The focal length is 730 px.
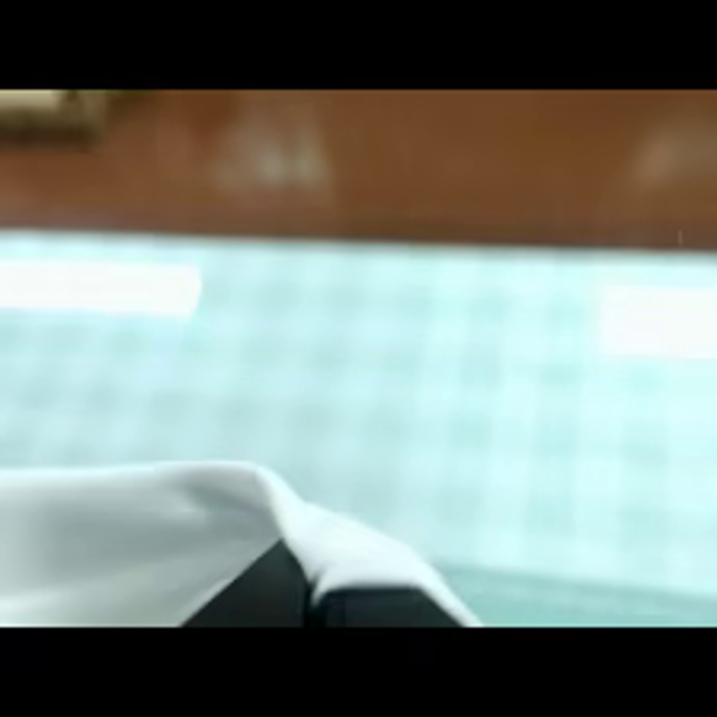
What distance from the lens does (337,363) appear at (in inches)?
30.31

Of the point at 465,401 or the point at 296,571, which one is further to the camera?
the point at 465,401

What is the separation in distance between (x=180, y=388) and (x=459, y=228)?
35.8 cm

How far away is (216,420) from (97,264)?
280 mm

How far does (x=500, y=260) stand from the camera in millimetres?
800

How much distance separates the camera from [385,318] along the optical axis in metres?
0.789

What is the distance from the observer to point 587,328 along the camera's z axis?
743 mm

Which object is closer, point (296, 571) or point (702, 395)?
point (296, 571)

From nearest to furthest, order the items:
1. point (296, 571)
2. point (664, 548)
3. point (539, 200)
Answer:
point (296, 571) < point (664, 548) < point (539, 200)

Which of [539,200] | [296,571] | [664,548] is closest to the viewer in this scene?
[296,571]

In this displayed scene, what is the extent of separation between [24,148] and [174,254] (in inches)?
12.60

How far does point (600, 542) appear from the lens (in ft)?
2.068

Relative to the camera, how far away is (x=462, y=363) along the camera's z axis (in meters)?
0.746

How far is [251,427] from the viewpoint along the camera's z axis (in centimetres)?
74.7

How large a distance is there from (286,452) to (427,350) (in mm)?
182

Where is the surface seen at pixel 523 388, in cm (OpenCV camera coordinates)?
(20.9, -1.0, 72.1)

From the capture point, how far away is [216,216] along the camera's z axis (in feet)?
2.943

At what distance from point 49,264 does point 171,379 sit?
0.248 m

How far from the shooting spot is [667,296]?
74.7cm

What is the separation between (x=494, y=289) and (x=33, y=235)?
1.881 feet

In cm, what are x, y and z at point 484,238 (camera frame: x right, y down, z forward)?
(19.3, -17.9, 81.5)

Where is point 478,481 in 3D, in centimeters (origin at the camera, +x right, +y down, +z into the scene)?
(15.5, 7.6, 67.6)

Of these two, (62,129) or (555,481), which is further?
(62,129)
